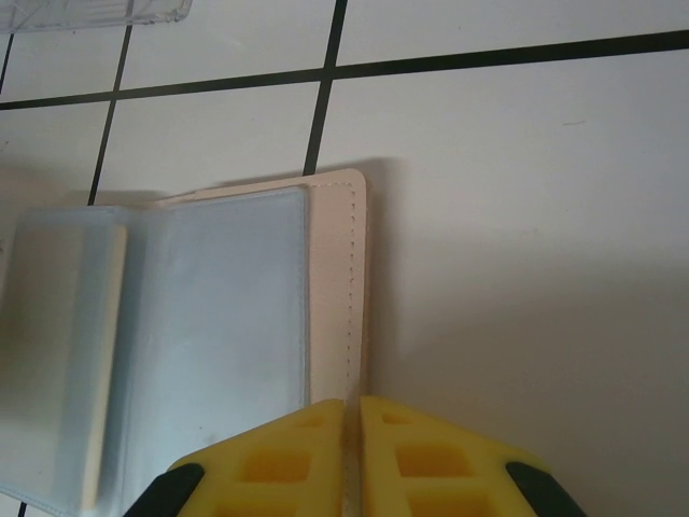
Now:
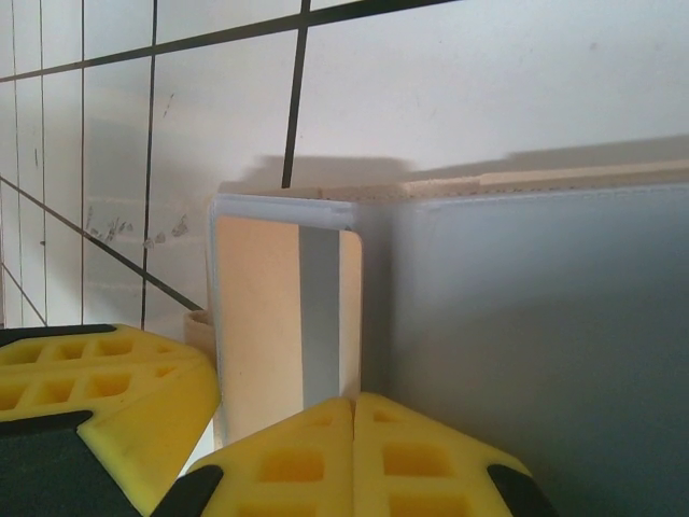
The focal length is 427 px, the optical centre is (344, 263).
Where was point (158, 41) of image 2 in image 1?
[3, 104]
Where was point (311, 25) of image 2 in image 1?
[117, 105]
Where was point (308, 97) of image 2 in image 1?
[110, 150]
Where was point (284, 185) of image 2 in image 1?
[86, 210]
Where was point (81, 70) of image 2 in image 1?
out of view
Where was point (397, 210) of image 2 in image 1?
[147, 214]
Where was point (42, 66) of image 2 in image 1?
out of view
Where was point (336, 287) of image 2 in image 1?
[102, 265]
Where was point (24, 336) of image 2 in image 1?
out of view
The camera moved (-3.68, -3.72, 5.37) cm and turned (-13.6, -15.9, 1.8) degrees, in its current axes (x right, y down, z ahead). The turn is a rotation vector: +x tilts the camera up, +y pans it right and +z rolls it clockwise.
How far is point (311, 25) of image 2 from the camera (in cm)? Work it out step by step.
Same point in image 1: (117, 105)
Lens distortion: small
Without the rotation = (117, 105) rotated by (13.6, 15.9, -1.8) degrees = (230, 7)
Shift in x = 230 - 311 = -81 px
Pixels from centre = 230 - 344 = -114 px
Depth = (focal length * move right - pixels from centre * move ahead) / shift = (427 * (-3.68) - (-114) * 5.37) / (-81) = (-1571.36 - (-612.18)) / (-81) = -959.18 / (-81) = 11.8 cm
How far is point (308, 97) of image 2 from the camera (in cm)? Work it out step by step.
Same point in image 1: (110, 150)
Lens distortion: small
Without the rotation = (110, 150) rotated by (13.6, 15.9, -1.8) degrees = (229, 57)
Shift in x = 229 - 308 = -79 px
Pixels from centre = 229 - 344 = -115 px
Depth = (focal length * move right - pixels from centre * move ahead) / shift = (427 * (-3.68) - (-115) * 5.37) / (-79) = (-1571.36 - (-617.55)) / (-79) = -953.81 / (-79) = 12.1 cm
